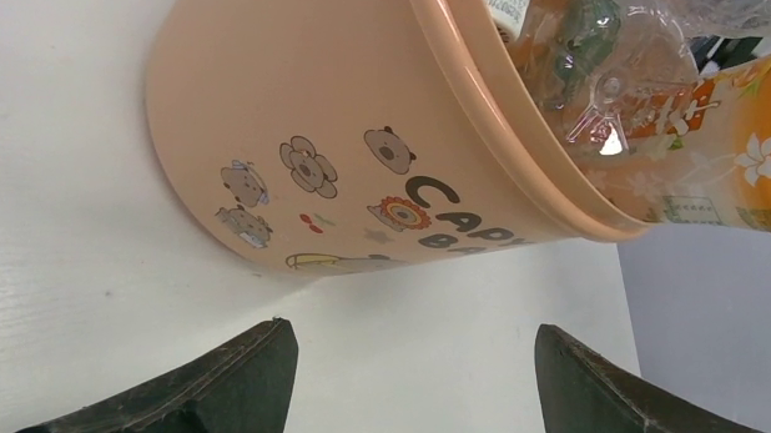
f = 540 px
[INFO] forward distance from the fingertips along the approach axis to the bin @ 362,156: 88 mm
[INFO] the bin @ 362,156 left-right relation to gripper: left
